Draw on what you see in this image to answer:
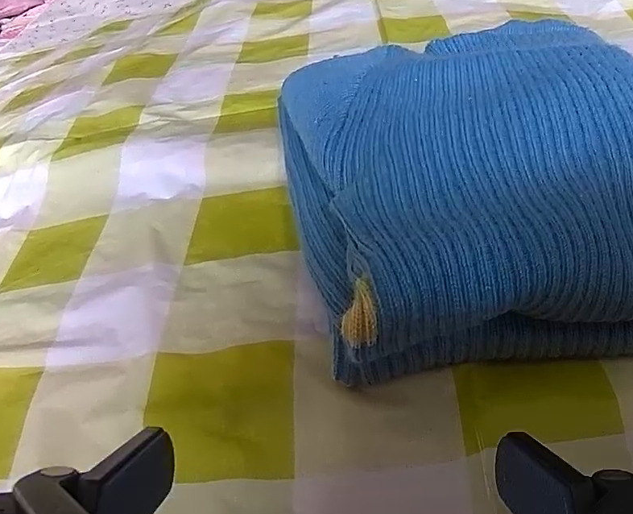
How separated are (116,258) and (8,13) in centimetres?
90.6

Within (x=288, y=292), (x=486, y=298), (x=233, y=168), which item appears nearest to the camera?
(x=486, y=298)

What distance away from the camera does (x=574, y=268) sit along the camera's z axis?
174 mm

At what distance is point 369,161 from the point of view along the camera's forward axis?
22.6 centimetres

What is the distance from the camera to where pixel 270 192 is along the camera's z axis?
30.7cm

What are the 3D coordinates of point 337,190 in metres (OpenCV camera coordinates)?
(0.008, -0.025, 0.224)

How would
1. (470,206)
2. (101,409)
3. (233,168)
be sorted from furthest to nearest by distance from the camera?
(233,168), (101,409), (470,206)

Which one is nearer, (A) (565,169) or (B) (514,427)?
(B) (514,427)

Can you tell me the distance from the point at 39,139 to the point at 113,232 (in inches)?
5.68

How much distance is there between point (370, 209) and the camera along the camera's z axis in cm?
20.4

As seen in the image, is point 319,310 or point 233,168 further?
point 233,168

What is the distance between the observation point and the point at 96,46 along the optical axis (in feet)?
1.953

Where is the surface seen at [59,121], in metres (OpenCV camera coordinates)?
(-0.190, -0.102, 0.408)

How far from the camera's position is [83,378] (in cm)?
23.0

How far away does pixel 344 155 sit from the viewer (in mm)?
236

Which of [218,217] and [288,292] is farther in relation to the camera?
[218,217]

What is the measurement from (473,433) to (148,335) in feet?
0.448

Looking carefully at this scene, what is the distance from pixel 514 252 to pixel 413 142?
0.071 m

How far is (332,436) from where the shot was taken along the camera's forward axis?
0.632 ft

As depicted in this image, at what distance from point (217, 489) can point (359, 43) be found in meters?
0.356

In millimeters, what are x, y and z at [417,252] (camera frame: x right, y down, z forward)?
(30, -1, 179)

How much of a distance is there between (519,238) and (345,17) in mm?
375

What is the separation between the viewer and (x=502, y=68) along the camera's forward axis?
26.1 cm
